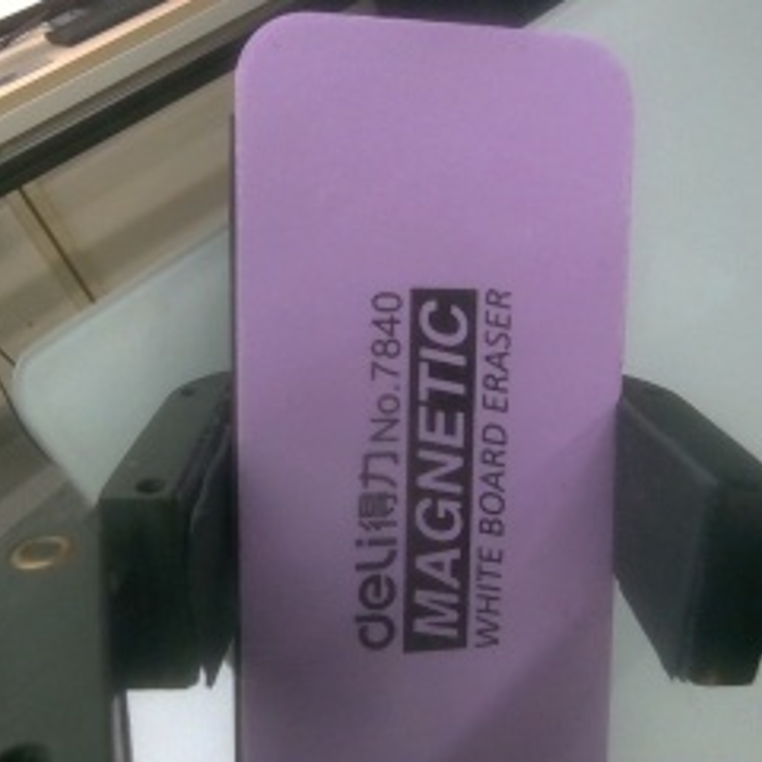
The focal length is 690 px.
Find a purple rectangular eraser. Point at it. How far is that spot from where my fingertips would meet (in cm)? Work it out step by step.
Where the fingertips would meet: at (408, 427), depth ~ 11.4 cm
Purple rectangular eraser: at (436, 134), depth ~ 7.9 cm
Forward = object depth - fingertip depth = 7.9 - 11.4 = -3.5 cm
Right of the fingertips ~ 0.0 cm
Down from the fingertips ~ -3.6 cm
Straight-line distance = sqrt(forward**2 + right**2 + down**2) = sqrt((-3.5)**2 + 0.0**2 + (-3.6)**2) = 5.0 cm
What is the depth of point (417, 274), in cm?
7.8
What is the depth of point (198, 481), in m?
0.07
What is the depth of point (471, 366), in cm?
7.9
